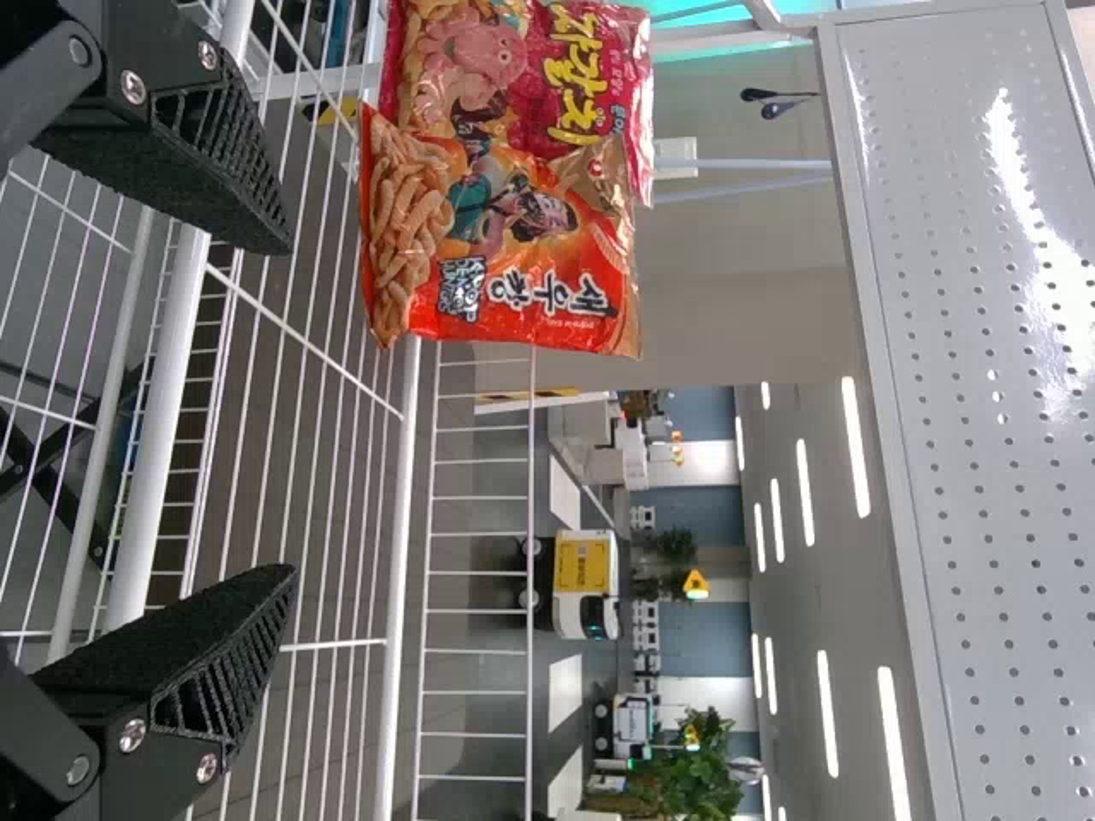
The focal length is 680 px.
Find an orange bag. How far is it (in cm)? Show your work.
Pixel: (514, 257)
Edge pixels: (363, 226), (632, 237)
Apparent span = sqrt((632 - 363)**2 + (237 - 226)**2) = 269 px
True span ~ 19.4 cm
Depth = focal length * true span / apparent span = 680 * 19.4 / 269 = 49.0 cm
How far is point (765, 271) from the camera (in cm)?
162.0
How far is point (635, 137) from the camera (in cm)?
53.9
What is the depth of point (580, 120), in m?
0.517
